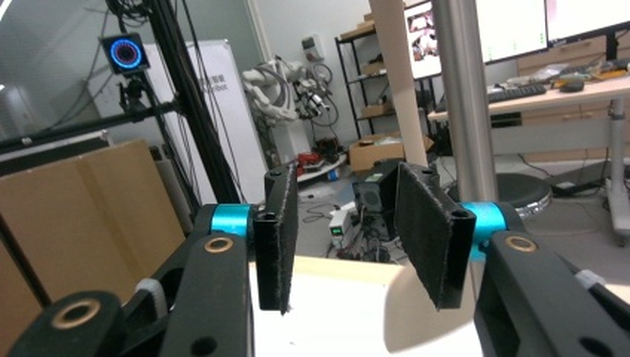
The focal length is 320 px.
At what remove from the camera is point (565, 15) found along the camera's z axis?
1327 millimetres

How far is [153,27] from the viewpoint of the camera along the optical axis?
1294mm

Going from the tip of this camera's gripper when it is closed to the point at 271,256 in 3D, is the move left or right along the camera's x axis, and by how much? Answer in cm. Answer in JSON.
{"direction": "left", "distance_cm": 2.0}

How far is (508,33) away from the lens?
4.496ft

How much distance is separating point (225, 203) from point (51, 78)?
1840 millimetres

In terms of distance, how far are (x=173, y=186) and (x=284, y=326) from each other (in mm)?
1904

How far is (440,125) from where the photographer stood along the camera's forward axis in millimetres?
2728

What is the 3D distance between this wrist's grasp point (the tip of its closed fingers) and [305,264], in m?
0.479

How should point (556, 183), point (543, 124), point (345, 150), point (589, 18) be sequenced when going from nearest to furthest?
point (589, 18), point (543, 124), point (556, 183), point (345, 150)

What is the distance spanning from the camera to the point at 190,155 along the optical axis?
153.0 centimetres

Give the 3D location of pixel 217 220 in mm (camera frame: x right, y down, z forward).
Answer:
(-25, 11, 82)

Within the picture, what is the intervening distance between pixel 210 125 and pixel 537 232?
5.095 ft

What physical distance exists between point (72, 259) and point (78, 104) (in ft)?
4.407

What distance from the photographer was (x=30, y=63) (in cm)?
220.0

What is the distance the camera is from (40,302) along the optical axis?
151.2 cm

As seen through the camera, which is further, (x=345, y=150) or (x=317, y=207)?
(x=345, y=150)

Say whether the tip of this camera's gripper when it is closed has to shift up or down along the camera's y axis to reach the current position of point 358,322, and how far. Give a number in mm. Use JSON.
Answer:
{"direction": "down", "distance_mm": 168}

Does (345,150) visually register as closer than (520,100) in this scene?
No

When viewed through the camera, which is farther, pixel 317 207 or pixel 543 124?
pixel 317 207

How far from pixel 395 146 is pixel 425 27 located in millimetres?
934

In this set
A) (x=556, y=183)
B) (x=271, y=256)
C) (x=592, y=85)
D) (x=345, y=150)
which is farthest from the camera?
(x=345, y=150)

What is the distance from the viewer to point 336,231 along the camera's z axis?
1749 mm

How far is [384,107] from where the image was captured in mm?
2880

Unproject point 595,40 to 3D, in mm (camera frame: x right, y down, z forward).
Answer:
(1441, -706, 1649)

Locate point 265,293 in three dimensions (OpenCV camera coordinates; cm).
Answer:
(-1.3, 2.9, 8.2)

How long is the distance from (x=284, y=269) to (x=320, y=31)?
3.397 m

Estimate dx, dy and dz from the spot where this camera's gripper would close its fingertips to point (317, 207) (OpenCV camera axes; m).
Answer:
(0.008, 0.211, 2.330)
